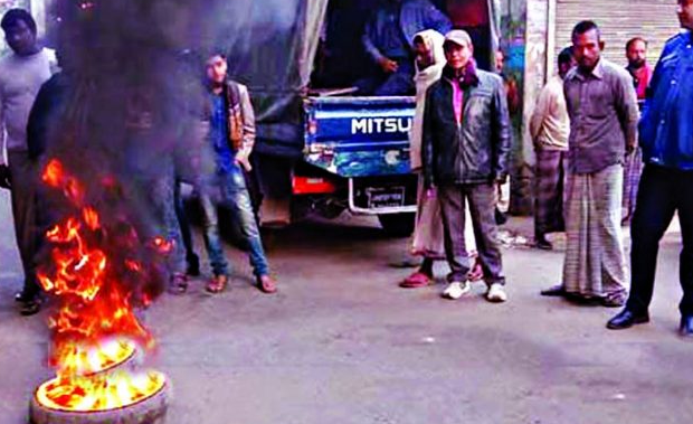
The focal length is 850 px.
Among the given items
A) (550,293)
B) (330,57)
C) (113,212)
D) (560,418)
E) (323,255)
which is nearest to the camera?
(560,418)

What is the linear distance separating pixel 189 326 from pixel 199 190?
4.02ft

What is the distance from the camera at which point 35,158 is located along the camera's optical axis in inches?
209

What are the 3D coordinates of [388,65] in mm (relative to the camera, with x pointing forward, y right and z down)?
(7923, 389, -1365)

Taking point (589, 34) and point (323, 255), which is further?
point (323, 255)

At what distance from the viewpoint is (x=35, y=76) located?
547 cm

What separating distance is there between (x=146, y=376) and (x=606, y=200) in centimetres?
319

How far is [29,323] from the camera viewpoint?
518 centimetres

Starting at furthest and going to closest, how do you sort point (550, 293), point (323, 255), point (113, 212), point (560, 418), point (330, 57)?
point (330, 57) > point (323, 255) > point (550, 293) > point (113, 212) > point (560, 418)

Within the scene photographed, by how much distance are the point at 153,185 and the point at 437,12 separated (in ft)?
11.9

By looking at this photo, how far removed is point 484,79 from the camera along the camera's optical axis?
569 cm

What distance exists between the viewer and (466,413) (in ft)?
12.6

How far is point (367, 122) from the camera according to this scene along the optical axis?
6.76 metres

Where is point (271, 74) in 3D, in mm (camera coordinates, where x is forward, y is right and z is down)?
(7584, -678, -1233)

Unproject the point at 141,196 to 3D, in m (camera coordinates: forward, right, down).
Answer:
(5.77, -1.41, -0.11)

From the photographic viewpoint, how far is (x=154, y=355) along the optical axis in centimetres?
455

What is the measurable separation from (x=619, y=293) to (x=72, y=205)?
3.45 metres

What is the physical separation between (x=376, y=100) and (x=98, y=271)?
11.2ft

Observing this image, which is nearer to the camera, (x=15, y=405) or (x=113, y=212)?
(x=15, y=405)

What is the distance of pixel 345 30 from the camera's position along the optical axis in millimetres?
8630

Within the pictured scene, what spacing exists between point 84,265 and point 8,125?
6.38 ft

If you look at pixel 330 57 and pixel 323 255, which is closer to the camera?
pixel 323 255

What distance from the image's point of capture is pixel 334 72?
861cm
